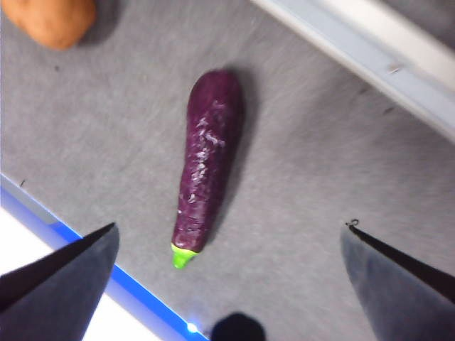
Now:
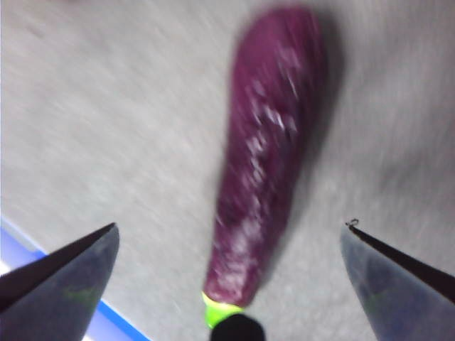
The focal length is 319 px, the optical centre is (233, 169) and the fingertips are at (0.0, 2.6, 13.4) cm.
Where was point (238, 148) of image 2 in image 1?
[192, 157]
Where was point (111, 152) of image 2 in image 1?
[111, 153]
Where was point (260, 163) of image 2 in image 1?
[205, 166]
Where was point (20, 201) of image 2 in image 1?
[43, 184]
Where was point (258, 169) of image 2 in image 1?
[204, 170]
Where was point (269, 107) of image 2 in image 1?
[209, 134]
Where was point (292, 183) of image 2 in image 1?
[225, 178]
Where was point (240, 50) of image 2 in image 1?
[192, 95]
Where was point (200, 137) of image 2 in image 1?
[170, 145]
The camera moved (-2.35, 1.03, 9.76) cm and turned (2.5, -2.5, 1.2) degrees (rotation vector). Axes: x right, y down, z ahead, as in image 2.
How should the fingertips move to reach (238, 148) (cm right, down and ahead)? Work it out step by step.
Match in image 1: (192, 157)
Lens distortion: small
With the camera's turn undone = (192, 157) rotated by (-2.5, 2.5, -1.2) degrees = (206, 172)
Disparity in x = 206 − 238 = -32 px
Pixels from centre = 206 − 233 = -27 px
Depth = (focal length × move right − pixels from centre × move ahead) / disparity = (319 × (-2.35) − (-27) × 9.76) / (-32) = (-749.65 − (-263.52)) / (-32) = -486.13 / (-32) = 15.2 cm
Right of the camera = (x − centre x) × depth / focal length = (238 − 233) × 15.2 / 319 = 0.2 cm
Down from the camera = (y − centre y) × depth / focal length = (148 − 169) × 15.2 / 319 = -1.0 cm
Offset = (right, down, depth) − fingertips = (0.2, -1.0, 15.2) − (0.0, 2.6, 13.4) = (0.2, -3.6, 1.8) cm
Between the fingers? no
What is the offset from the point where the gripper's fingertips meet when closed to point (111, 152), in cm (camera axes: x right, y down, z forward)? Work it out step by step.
Match in image 1: (111, 153)
Lens distortion: small
With the camera's turn undone = (111, 153) rotated by (-2.5, 2.5, -1.2) degrees = (127, 169)
Disparity in y = 169 − 152 = 17 px
Pixels from centre = 169 − 169 = 0 px
Depth = (focal length × move down − pixels from centre × move ahead) / disparity = (319 × 1.03 − 0 × 9.76) / 17 = (328.57 − 0) / 17 = 328.57 / 17 = 19.3 cm
Right of the camera = (x − centre x) × depth / focal length = (111 − 233) × 19.3 / 319 = -7.4 cm
Down from the camera = (y − centre y) × depth / focal length = (152 − 169) × 19.3 / 319 = -1.0 cm
Offset = (right, down, depth) − fingertips = (-7.4, -1.0, 19.3) − (0.0, 2.6, 13.4) = (-7.4, -3.6, 5.9) cm
Between the fingers? no
